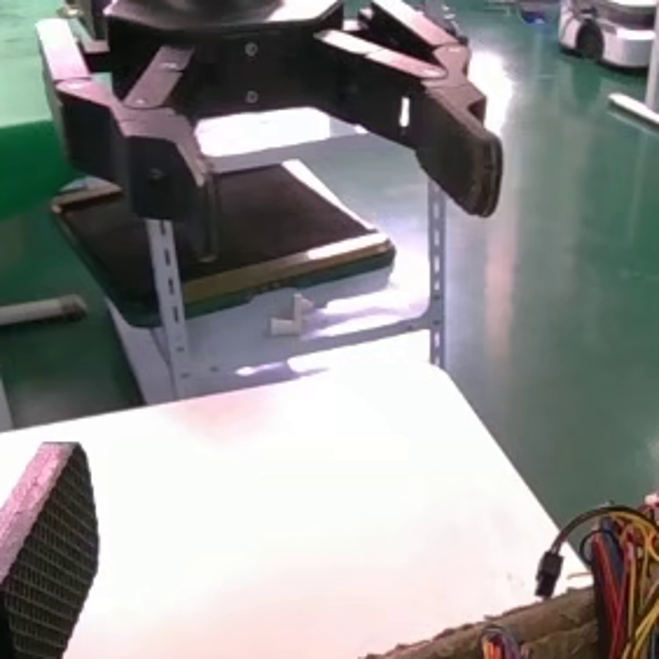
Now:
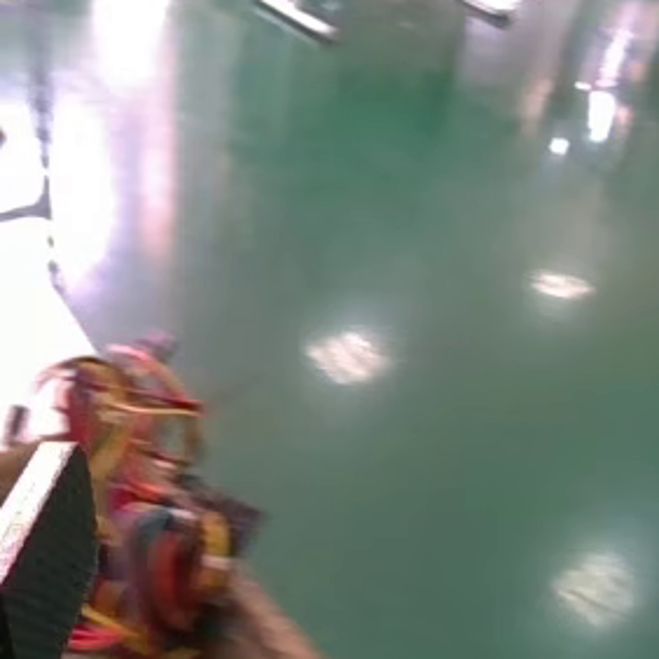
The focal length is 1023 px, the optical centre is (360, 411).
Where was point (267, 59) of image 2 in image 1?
[622, 162]
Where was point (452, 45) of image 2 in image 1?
out of view
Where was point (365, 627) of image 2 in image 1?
out of view
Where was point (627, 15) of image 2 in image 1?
out of view
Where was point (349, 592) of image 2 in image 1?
out of view
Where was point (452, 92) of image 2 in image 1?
out of view
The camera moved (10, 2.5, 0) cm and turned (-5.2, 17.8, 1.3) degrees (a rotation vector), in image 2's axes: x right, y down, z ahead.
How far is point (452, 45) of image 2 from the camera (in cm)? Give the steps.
In image 1: out of view, so can't triangulate
Depth by eye ≈ 363.5 cm
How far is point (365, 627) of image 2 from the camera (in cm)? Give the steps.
In image 1: out of view, so can't triangulate
Depth by eye ≈ 156.0 cm
